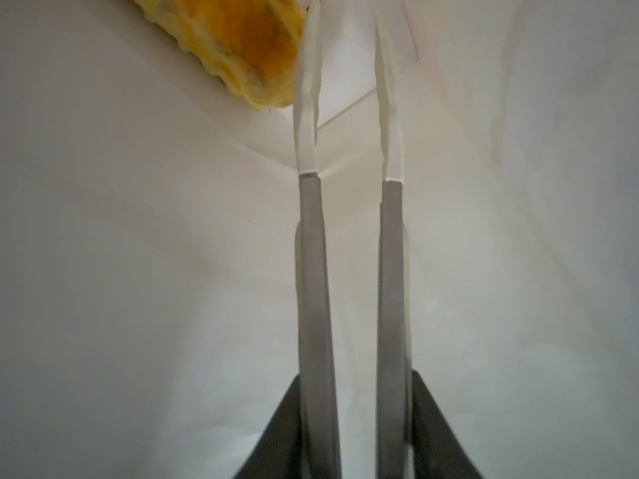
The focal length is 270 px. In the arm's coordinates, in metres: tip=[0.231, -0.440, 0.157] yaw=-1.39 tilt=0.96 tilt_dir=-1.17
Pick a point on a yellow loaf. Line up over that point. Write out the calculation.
Yellow loaf: pixel (218, 37)
Spot straight below the gripper: (167, 282)
Error right in the image ≈ 0.029 m
Error up in the image ≈ 0.126 m
Image right, in the arm's axes = (cos(yaw), sin(yaw)) = (cos(-1.39), sin(-1.39)) = (0.180, -0.984)
Image up, in the arm's axes = (-sin(yaw), cos(yaw)) = (0.984, 0.180)
Move = error right · image right + error up · image up = 0.029 · (0.180, -0.984) + 0.126 · (0.984, 0.180) = (0.129, -0.006) m
Target = tip + move = (0.231, -0.440) + (0.129, -0.006) = (0.360, -0.446) m
Distance to move = √(0.129² + (-0.006)²) = 0.129 m
Lined up to begin with (within 0.02 m)? 0.129 ≥ 0.02, so no
